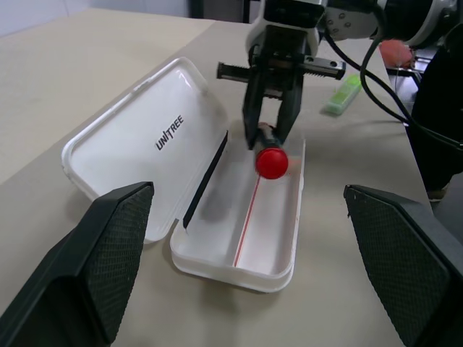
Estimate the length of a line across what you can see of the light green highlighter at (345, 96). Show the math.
True span ≈ 2.7 cm
Opposite edges: (336, 90), (352, 101)
Span in pixels = sqrt((352 - 336)^2 + (101 - 90)^2) = 19 px
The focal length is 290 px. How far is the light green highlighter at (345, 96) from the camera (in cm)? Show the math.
Distance from the camera = focal length * true span / span in pixels = 290 * 2.7 / 19 = 41.2 cm
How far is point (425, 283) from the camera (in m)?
0.06
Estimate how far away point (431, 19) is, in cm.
25.9
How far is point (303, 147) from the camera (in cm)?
30.1
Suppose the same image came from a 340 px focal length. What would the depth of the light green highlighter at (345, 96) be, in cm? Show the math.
Distance from the camera = focal length * true span / span in pixels = 340 * 2.7 / 19 = 48.3 cm
